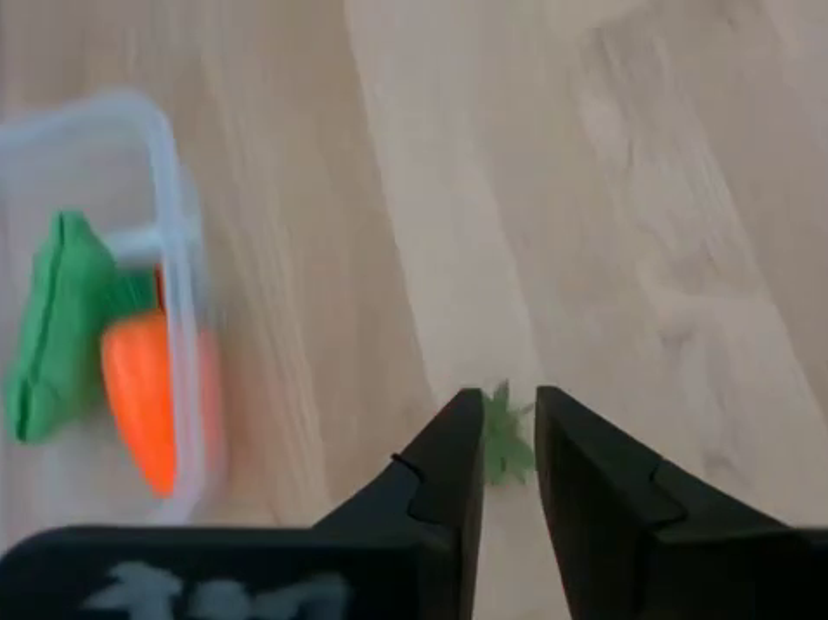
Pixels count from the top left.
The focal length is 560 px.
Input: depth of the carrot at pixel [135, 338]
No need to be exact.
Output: About 21 centimeters from the camera.
